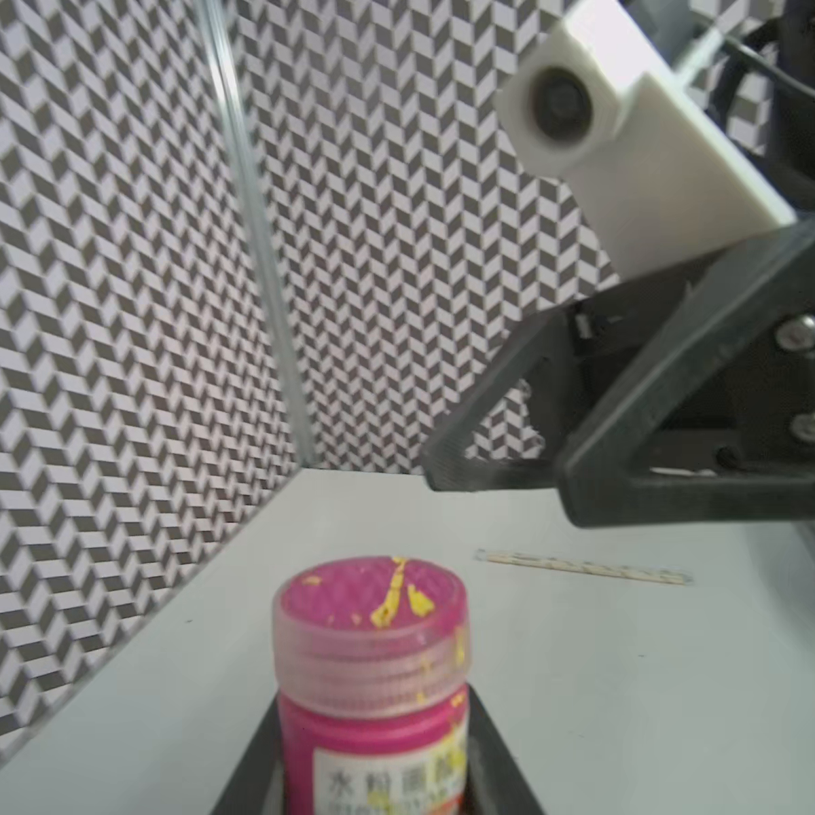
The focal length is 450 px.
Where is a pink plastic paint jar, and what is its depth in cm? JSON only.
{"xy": [369, 618], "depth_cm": 7.1}
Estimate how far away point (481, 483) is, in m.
0.163
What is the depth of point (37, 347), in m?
0.443
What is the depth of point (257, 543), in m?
0.653
